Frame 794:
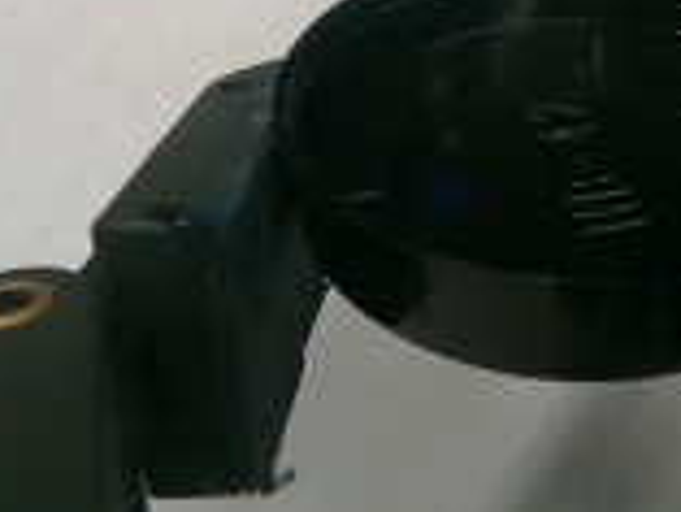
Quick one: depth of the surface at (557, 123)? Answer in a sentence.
In this image, the depth of the surface at (557, 123) is roughly 10.2 cm.
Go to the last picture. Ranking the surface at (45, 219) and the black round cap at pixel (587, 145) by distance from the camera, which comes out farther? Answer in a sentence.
Comparing the surface at (45, 219) with the black round cap at pixel (587, 145), the object at greater depth is the surface at (45, 219).
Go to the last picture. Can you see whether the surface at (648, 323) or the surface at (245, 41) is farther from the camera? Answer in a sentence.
Comparing the surface at (648, 323) with the surface at (245, 41), the object at greater depth is the surface at (245, 41).
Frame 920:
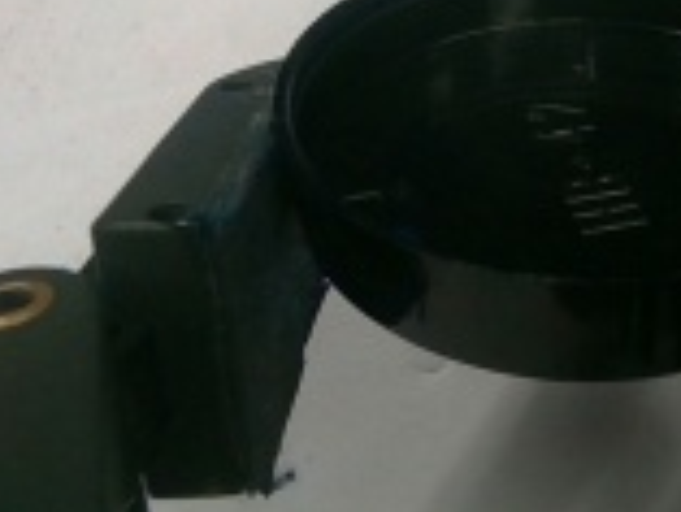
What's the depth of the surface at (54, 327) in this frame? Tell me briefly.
The scene depth at the surface at (54, 327) is 7.1 cm.
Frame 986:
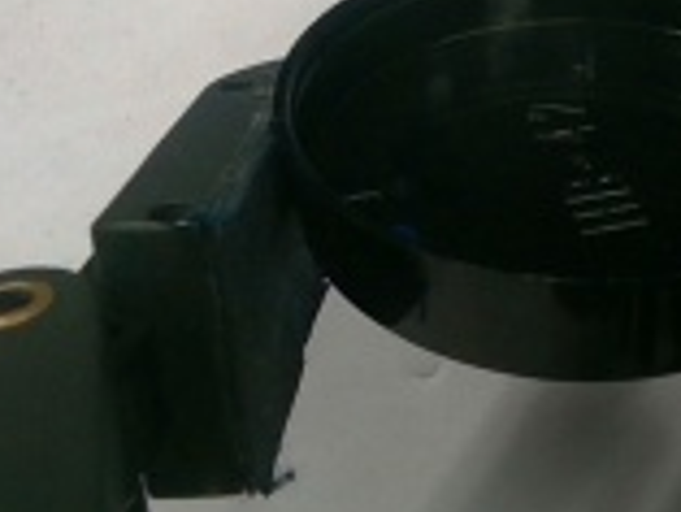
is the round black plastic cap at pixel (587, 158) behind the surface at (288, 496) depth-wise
no
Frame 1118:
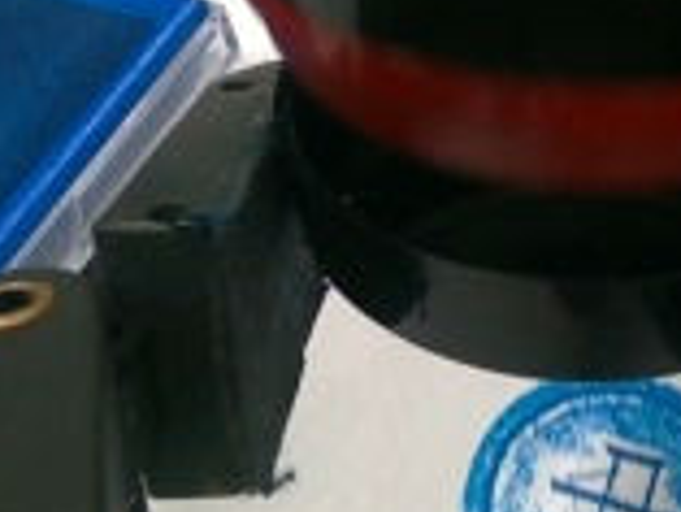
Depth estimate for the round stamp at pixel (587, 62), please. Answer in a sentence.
In this image, the depth of the round stamp at pixel (587, 62) is roughly 5.4 cm.
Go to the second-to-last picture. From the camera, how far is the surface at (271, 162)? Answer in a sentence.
Measured from the camera, the surface at (271, 162) is 8.3 cm away.
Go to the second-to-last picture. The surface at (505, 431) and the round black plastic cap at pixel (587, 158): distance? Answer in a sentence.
The Euclidean distance from the surface at (505, 431) to the round black plastic cap at pixel (587, 158) measures 5.3 cm.
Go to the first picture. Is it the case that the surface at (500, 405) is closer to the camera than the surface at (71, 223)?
yes
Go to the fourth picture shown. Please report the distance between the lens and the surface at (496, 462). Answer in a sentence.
In camera coordinates, the surface at (496, 462) has a depth of 15.1 cm.
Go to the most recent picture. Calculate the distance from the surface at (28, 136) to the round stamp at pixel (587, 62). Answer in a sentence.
The direct distance between the surface at (28, 136) and the round stamp at pixel (587, 62) works out to 15.2 cm.
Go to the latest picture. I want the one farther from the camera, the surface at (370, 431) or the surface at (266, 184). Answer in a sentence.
Of the surface at (370, 431) and the surface at (266, 184), the one sitting further away is the surface at (370, 431).
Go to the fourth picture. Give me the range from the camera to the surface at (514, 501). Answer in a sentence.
The distance between the lens and the surface at (514, 501) is 14.7 cm.
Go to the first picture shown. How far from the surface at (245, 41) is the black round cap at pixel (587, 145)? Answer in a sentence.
Between the black round cap at pixel (587, 145) and the surface at (245, 41), the distance is 9.7 cm.
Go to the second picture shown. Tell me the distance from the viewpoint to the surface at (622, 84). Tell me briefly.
The depth of the surface at (622, 84) is 9.8 cm.
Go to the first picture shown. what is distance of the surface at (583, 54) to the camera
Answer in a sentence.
The surface at (583, 54) has a depth from the camera of 10.4 cm.
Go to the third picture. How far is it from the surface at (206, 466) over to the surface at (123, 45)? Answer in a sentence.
Taking depth into account, the surface at (206, 466) and the surface at (123, 45) are 11.4 cm apart.
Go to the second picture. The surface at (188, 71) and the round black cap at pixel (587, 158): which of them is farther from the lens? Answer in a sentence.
Out of the surface at (188, 71) and the round black cap at pixel (587, 158), the one further from the camera is the surface at (188, 71).
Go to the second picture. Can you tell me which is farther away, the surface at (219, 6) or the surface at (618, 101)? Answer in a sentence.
Comparing the surface at (219, 6) with the surface at (618, 101), the object at greater depth is the surface at (219, 6).
